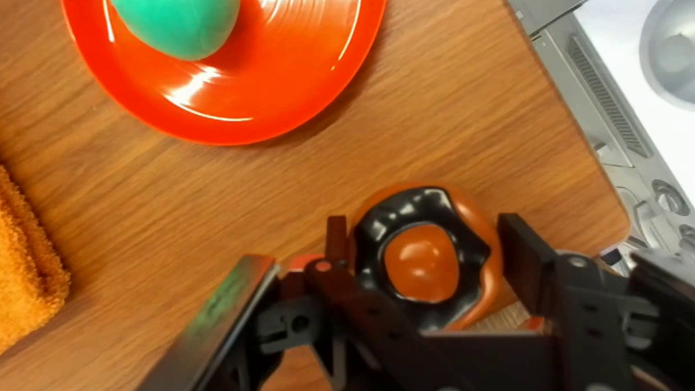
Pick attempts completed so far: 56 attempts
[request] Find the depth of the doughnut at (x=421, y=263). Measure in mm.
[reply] 154 mm
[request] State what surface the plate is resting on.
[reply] The plate is on a wood-grain tabletop.
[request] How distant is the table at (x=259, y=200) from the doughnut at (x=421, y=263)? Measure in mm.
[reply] 143 mm
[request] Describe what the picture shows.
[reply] A dark gripper has a brown toy doughnut with black icing between its fingers, near an orange-red plate with a rounded green object on it, an orange cloth and a grey and white appliance.
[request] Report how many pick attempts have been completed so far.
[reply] 56 attempts have been completed so far.
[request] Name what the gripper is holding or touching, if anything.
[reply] a toy doughnut with black icing
